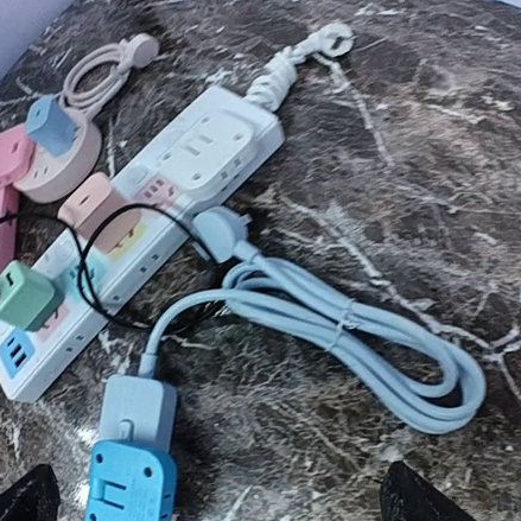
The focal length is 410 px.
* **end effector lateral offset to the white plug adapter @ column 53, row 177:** 15 centimeters to the left
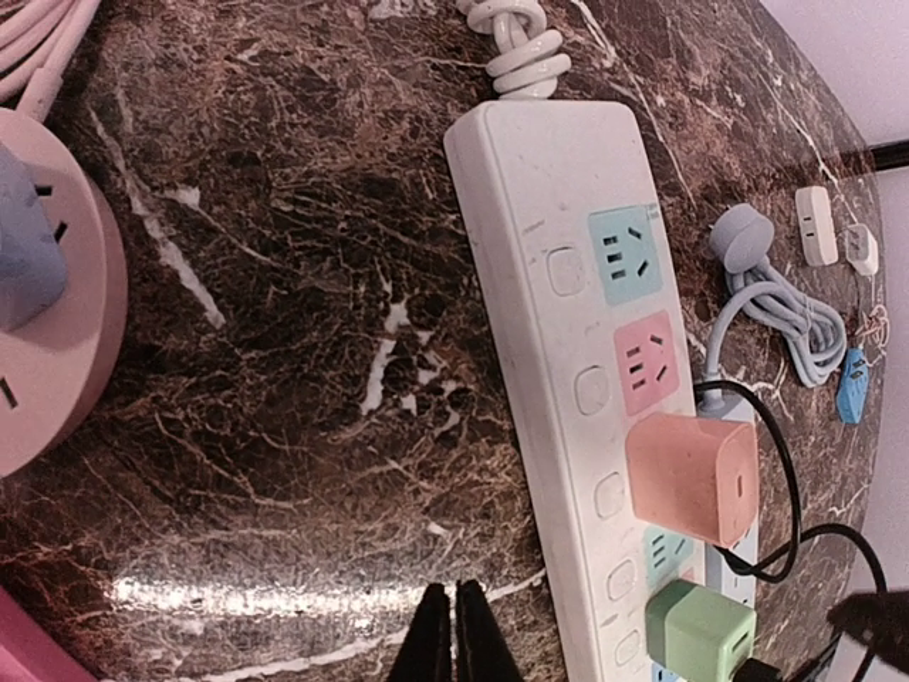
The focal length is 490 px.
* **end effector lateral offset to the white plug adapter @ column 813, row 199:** 29 centimeters to the right
